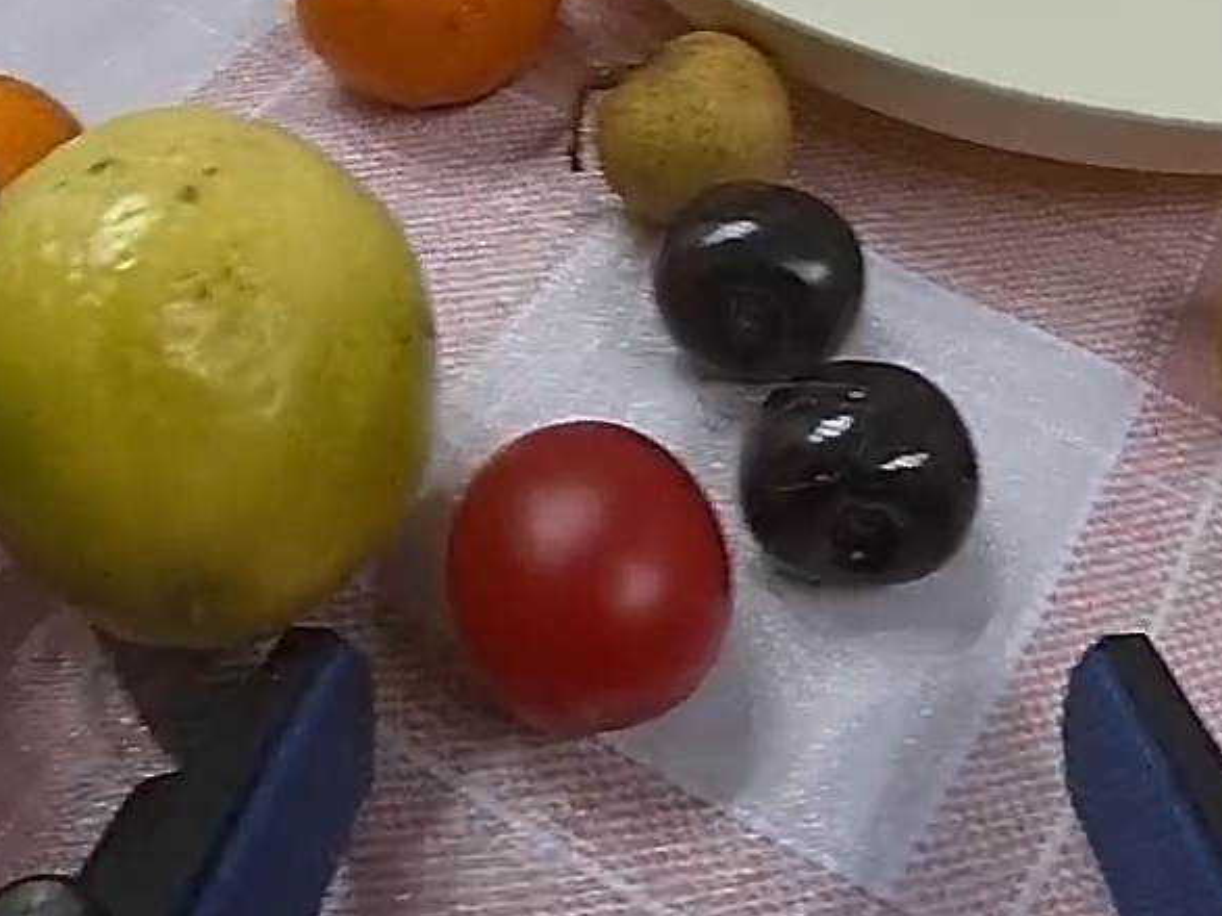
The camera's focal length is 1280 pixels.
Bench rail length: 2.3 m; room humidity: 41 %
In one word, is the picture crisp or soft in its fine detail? Soft
Which is nearer to us in this shot, the red tomato at <586, 567> or the cream plate at <1073, 132>? red tomato
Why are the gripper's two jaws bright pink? They aren't; they're dark blue and black.
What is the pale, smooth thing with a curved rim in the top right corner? Probably a plate or shallow dish
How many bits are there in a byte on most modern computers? Eight bits
Estimate the distance between the camera and the big yellow fruit at <192, 373>. Use cm. 10.1
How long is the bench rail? 2.3 m
From this photo, how wide is the red tomato at <586, 567>, in cm? 2.8
